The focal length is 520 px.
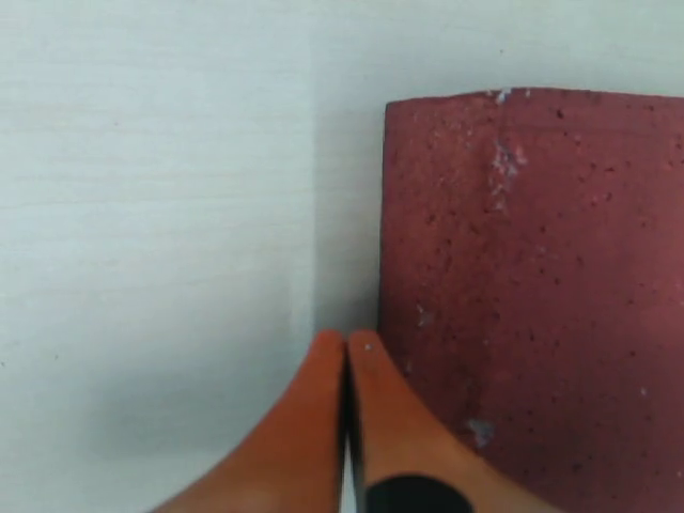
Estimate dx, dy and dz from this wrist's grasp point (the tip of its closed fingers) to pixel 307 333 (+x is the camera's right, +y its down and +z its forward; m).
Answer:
(-0.011, -0.003, 0.029)

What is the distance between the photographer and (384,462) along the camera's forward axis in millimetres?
68

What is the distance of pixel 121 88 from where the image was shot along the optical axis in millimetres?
121

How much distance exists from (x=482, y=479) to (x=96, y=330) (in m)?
0.098

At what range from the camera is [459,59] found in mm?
154

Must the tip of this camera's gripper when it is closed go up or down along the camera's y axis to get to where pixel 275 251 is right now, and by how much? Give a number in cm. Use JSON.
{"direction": "up", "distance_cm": 2.7}

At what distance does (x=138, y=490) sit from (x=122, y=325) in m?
0.044

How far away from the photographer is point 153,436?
0.136m

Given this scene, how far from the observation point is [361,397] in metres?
0.087

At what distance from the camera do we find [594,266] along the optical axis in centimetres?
11.3

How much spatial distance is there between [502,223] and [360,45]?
0.067 m

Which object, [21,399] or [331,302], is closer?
[21,399]

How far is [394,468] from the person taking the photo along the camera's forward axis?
6.7 cm

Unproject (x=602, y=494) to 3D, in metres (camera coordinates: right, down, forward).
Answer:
(0.059, 0.059, 0.119)

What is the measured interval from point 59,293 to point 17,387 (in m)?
0.023

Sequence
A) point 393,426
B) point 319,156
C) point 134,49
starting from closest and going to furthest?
point 393,426 < point 134,49 < point 319,156

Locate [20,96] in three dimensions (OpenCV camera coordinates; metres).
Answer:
(-0.068, -0.029, 0.113)

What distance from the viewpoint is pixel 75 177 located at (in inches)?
4.71

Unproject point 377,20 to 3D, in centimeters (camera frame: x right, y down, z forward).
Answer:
(1.0, -5.7, 14.3)

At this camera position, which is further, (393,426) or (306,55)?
(306,55)

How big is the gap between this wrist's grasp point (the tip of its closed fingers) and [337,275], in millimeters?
36

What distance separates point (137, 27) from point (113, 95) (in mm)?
16

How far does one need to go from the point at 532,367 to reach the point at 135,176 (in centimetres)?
9.8

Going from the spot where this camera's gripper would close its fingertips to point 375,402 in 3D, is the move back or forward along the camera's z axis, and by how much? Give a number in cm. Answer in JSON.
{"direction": "back", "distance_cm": 3.5}

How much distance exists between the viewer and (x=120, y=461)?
0.133m

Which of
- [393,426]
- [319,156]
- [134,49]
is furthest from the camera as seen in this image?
[319,156]

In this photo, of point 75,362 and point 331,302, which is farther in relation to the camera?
point 331,302
